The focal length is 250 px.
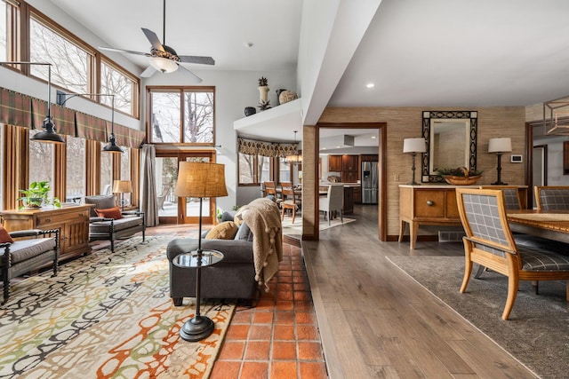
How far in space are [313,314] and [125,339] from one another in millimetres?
1464

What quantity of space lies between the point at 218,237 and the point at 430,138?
13.0ft

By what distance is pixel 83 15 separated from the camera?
434 centimetres

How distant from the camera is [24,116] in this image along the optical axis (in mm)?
3312

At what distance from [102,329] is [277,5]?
15.8 ft

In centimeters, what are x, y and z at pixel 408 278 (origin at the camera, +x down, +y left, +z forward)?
(99, -138, 276)

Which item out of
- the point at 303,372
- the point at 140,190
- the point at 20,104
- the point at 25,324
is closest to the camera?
the point at 303,372

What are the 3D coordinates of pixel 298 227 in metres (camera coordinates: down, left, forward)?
(0.81, -0.29, 5.29)

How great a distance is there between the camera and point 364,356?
1.54 metres

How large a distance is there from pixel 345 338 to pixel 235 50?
5.78m

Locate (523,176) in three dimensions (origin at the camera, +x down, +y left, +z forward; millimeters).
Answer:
(-230, -4119, 4293)

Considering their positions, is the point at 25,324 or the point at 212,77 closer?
the point at 25,324

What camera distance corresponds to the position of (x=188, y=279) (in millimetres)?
2283

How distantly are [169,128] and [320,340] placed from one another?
6249 mm

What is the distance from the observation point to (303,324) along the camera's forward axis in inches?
79.8

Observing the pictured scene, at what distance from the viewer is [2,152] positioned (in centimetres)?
320

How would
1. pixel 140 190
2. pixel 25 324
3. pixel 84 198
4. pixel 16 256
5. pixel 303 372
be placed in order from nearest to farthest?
pixel 303 372 → pixel 25 324 → pixel 16 256 → pixel 84 198 → pixel 140 190

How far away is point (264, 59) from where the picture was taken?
588cm

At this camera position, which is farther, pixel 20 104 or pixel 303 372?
pixel 20 104

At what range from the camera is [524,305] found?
83.8 inches

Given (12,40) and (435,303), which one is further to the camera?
(12,40)

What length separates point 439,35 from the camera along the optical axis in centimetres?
223

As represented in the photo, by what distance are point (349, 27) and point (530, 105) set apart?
4.66 meters
